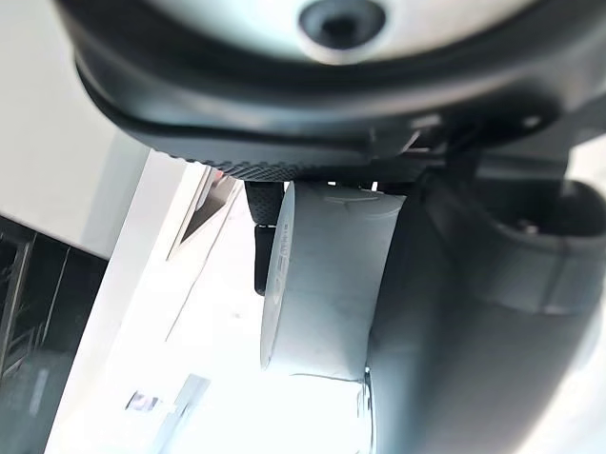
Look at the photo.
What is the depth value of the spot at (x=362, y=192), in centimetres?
Roughly 9.1 centimetres

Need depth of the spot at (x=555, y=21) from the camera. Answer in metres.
Roughly 0.035 metres

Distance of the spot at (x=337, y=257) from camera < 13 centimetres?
Yes

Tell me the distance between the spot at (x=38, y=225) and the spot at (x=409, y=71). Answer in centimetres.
Roughly 46.4 centimetres

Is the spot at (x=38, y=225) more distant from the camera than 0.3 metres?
Yes

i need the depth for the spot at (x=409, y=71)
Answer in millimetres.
Roughly 41 millimetres

